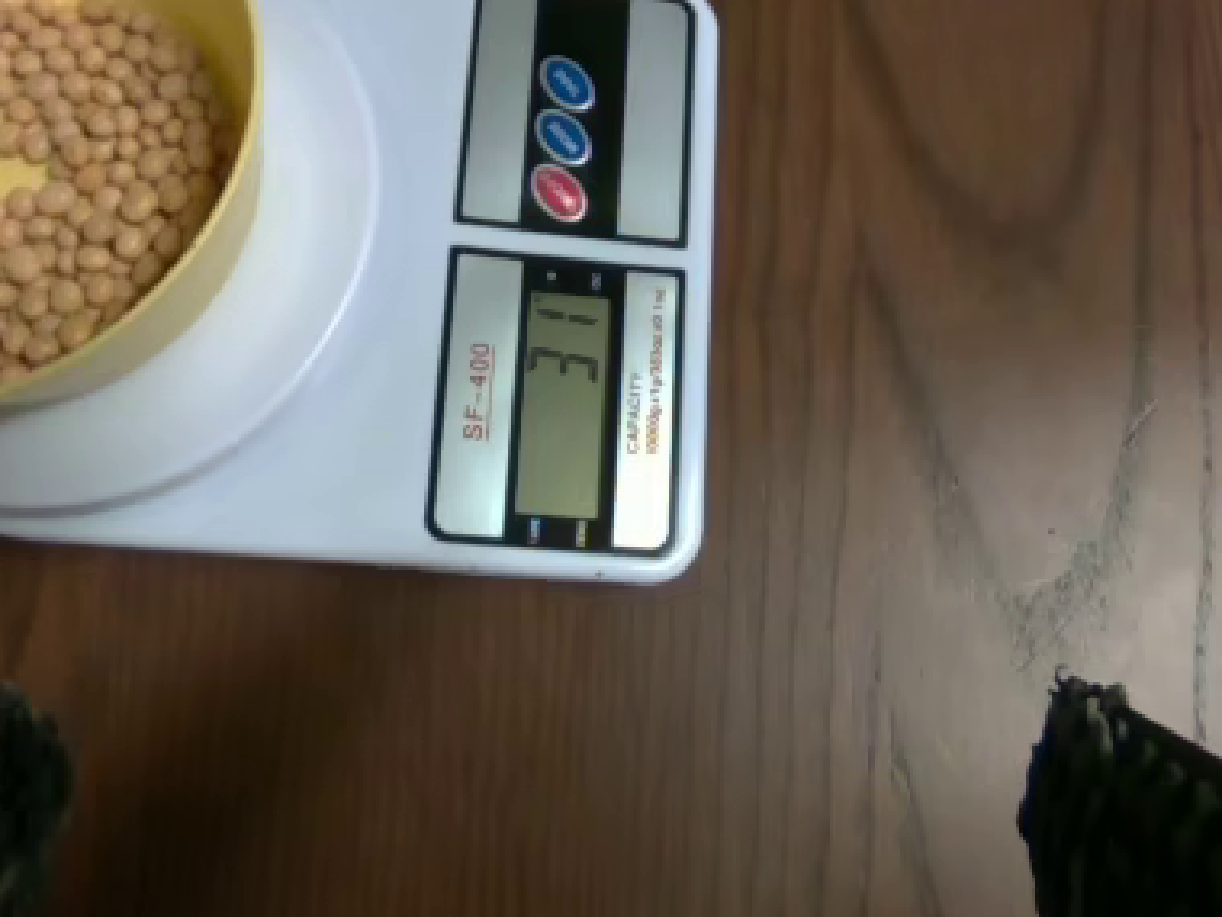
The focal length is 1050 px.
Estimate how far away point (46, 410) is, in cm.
21.5
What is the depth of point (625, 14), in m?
0.26
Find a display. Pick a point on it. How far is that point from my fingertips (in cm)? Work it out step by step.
Where the fingertips would meet: at (543, 756), depth ≈ 9.5 cm
Display: at (564, 320), depth ≈ 24.4 cm
Ahead = object depth - fingertip depth = 24.4 - 9.5 = 14.9 cm
Right of the fingertips ≈ 0.3 cm
Down from the fingertips ≈ -4.9 cm
Distance = √(ahead² + right² + down²) = √(14.9² + 0.3² + (-4.9)²) = 15.7 cm
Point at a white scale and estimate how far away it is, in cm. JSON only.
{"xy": [422, 403], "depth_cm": 23.6}
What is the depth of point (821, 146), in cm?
27.4
